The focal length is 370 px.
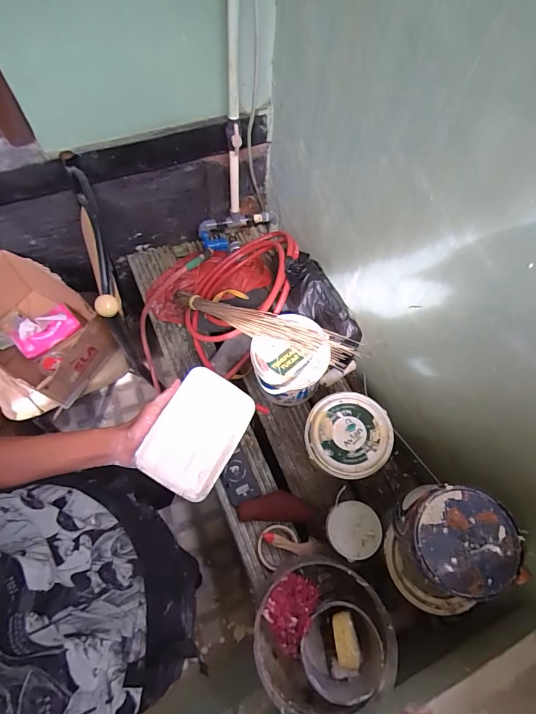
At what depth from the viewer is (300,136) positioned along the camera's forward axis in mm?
882

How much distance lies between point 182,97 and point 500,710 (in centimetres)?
139.1

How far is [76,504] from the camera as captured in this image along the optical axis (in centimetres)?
44.1

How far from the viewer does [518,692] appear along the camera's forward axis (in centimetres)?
57.0

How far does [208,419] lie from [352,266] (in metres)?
0.508

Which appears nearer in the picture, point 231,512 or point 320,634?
point 320,634

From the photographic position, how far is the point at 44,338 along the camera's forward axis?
1027 millimetres

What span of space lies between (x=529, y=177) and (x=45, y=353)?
3.603 ft

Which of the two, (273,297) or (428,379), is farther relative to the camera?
(273,297)

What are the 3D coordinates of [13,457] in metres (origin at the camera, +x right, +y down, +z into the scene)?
(-0.318, 0.125, 0.462)

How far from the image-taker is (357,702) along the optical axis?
2.082ft

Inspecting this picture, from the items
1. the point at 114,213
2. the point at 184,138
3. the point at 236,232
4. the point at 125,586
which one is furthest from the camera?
the point at 236,232

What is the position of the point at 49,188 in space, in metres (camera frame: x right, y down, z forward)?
(-0.500, -0.385, 0.847)

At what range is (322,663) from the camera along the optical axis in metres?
0.762

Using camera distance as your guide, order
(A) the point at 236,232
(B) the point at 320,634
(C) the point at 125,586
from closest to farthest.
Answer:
(C) the point at 125,586, (B) the point at 320,634, (A) the point at 236,232

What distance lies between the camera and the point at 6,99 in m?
0.705

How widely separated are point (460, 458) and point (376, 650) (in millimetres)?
418

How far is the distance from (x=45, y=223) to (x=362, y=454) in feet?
3.136

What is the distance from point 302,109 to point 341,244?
1.113 feet

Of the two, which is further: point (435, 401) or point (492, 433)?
point (435, 401)

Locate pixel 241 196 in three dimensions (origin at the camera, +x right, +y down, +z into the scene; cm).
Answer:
(-8.2, -50.8, 117.0)

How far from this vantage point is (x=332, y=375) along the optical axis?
101.8cm

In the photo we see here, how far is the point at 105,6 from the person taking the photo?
66.3cm
